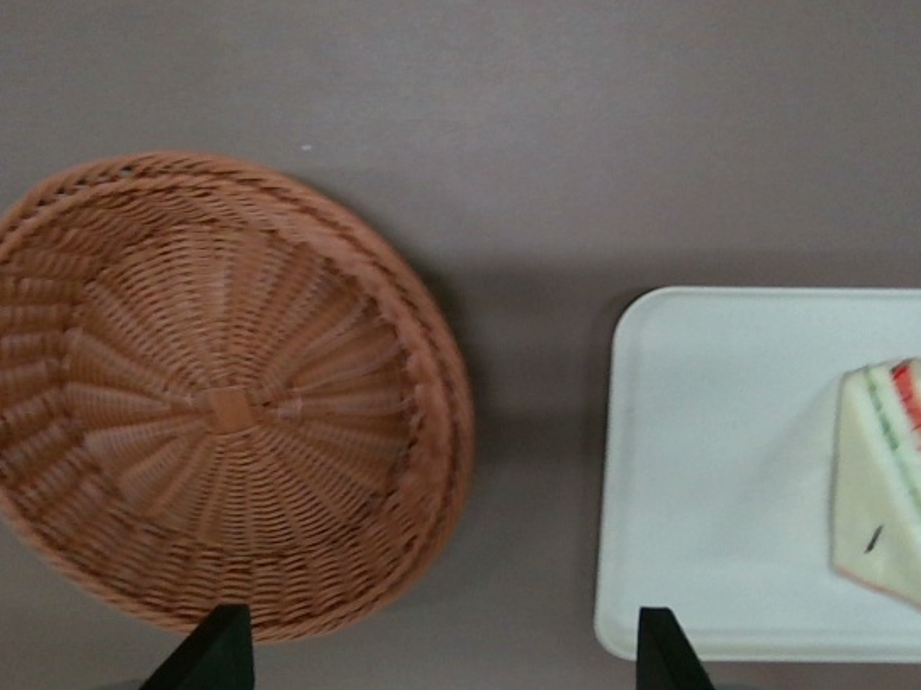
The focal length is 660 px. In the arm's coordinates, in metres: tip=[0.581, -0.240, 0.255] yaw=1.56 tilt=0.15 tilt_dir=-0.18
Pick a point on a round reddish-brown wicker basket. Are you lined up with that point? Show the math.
Round reddish-brown wicker basket: at (215, 404)
Spot straight below the gripper: (486, 361)
Offset right in the picture ≈ -0.168 m
Offset up in the picture ≈ -0.024 m
Picture right, in the arm's axes = (cos(yaw), sin(yaw)) = (cos(1.56), sin(1.56)) = (0.011, 1.000)
Picture up, in the arm's axes = (-sin(yaw), cos(yaw)) = (-1.000, 0.011)
Move = offset right × picture right + offset up × picture up = -0.168 × (0.011, 1.000) + (-0.024) × (-1.000, 0.011) = (0.022, -0.168) m
New position = tip + move = (0.581, -0.240) + (0.022, -0.168) = (0.603, -0.408) m
Distance to move = √(0.022² + (-0.168)²) = 0.169 m
Lined up (within 0.02 m)? 0.169 ≥ 0.02, so no
